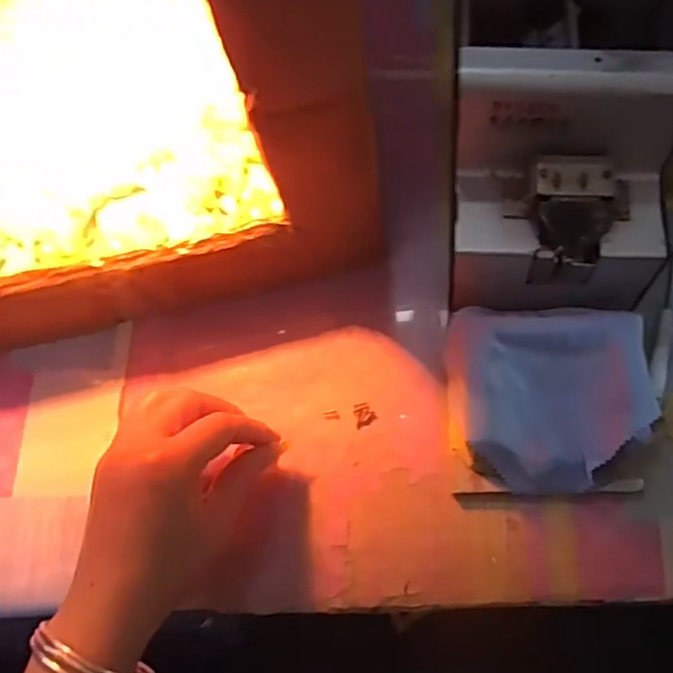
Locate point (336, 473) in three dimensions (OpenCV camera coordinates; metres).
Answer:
(0.002, 0.088, 0.384)

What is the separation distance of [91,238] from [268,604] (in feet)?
0.917

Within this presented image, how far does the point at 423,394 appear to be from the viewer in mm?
394

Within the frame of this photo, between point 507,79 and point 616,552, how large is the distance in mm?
276

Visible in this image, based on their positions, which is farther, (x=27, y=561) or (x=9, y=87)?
(x=9, y=87)

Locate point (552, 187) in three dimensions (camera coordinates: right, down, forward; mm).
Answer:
(119, -80, 321)

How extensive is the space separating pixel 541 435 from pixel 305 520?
0.511 feet

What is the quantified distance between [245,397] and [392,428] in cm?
9.7

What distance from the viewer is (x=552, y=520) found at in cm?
35.2

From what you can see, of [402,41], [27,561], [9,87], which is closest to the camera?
[27,561]

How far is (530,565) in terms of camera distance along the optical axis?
0.346m

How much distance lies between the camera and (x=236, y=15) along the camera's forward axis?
10.06 inches

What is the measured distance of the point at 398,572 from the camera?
358 mm

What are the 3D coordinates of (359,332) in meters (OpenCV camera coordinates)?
(0.019, -0.001, 0.420)

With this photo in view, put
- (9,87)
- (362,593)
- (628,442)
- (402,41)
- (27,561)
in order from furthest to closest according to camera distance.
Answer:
(9,87) → (402,41) → (27,561) → (362,593) → (628,442)

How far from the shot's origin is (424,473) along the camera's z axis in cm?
37.6

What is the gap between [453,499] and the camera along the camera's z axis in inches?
14.45

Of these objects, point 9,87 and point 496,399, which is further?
point 9,87

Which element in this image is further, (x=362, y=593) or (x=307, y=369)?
(x=307, y=369)

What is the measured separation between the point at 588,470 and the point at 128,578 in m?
0.250

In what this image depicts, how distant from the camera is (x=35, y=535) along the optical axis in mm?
403

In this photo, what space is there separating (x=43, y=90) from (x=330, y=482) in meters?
0.397

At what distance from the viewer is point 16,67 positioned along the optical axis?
540 mm
